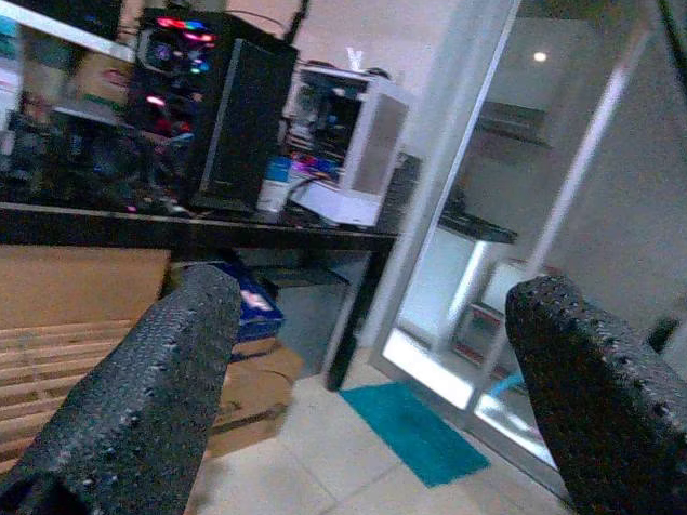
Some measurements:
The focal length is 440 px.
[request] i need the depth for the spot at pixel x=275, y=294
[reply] 51 in.
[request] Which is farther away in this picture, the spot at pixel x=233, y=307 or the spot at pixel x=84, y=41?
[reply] The spot at pixel x=84, y=41.
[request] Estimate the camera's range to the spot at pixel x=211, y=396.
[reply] 3 in.
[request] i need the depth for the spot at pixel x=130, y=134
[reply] 36 in.
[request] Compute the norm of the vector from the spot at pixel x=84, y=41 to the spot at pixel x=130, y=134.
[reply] 10 in.
